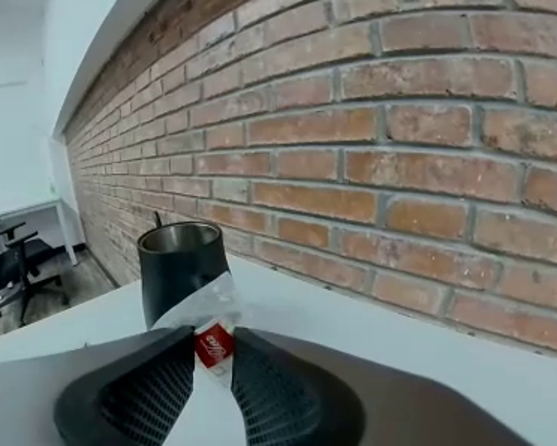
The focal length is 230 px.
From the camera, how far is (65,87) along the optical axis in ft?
2.229

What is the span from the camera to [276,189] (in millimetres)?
387

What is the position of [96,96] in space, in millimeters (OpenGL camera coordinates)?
(-837, 632, -756)

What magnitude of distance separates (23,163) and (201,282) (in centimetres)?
255.7

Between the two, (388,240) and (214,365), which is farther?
(388,240)

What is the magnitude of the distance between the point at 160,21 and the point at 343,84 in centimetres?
52.9

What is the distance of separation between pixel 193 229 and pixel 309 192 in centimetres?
18.7

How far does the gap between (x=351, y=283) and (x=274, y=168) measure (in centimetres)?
22.4

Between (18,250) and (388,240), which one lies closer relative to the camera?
(388,240)

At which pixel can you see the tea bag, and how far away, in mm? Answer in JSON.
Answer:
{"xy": [214, 331], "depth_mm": 99}

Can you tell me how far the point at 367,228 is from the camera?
0.321m

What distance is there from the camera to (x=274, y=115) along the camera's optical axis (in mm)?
349

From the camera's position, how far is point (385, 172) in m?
0.289

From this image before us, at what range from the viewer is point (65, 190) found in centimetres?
158.2

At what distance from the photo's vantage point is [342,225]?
0.341 meters

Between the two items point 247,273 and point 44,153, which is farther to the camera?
point 44,153

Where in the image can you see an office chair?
(6, 256)

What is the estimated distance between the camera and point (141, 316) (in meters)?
0.279

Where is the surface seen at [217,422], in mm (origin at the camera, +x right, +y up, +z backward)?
(-44, -186, -161)
